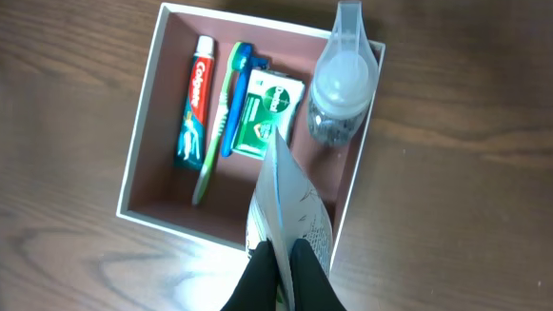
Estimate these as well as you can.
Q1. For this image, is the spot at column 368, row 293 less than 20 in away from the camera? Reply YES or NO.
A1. YES

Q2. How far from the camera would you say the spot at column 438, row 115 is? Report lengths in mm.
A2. Estimated at 314 mm.

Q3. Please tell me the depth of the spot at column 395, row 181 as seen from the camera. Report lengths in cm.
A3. The camera is 32.3 cm from the spot at column 395, row 181.

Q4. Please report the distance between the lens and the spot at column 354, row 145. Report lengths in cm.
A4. Its depth is about 27.1 cm.

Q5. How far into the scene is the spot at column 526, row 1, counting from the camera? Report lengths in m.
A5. Close to 0.297 m.

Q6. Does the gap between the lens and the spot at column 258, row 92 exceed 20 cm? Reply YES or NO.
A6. YES

